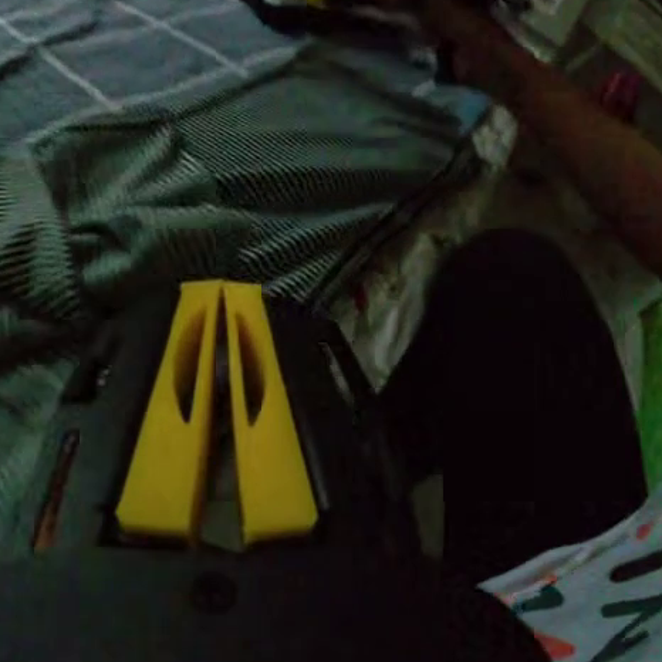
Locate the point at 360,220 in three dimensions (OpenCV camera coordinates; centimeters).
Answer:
(4.3, -14.7, 53.7)

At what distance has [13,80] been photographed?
0.443m

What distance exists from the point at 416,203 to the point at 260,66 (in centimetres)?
42.9

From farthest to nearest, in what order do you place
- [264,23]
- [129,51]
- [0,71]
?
1. [264,23]
2. [129,51]
3. [0,71]

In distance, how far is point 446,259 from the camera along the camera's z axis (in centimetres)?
62.5

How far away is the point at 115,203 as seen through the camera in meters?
0.375

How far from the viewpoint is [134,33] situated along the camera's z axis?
24.28 inches

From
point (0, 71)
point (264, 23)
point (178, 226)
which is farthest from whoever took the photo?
point (264, 23)

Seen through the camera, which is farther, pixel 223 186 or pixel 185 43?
pixel 185 43

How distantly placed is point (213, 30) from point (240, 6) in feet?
0.656

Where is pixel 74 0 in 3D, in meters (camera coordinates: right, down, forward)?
(-0.571, -0.806, 0.612)

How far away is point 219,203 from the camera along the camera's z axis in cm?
44.2

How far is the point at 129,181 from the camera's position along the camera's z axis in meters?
0.399

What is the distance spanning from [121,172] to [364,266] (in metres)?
0.330

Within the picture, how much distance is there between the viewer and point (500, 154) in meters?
0.919

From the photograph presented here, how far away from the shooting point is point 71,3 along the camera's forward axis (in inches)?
23.80

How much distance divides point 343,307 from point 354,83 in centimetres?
58.1

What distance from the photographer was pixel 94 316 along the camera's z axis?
0.299 meters

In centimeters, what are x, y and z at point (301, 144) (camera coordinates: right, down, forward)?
(-3.6, -29.4, 59.2)

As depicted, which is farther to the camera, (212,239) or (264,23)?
(264,23)

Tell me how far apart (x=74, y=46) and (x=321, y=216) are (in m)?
0.613

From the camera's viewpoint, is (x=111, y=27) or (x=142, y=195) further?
(x=111, y=27)
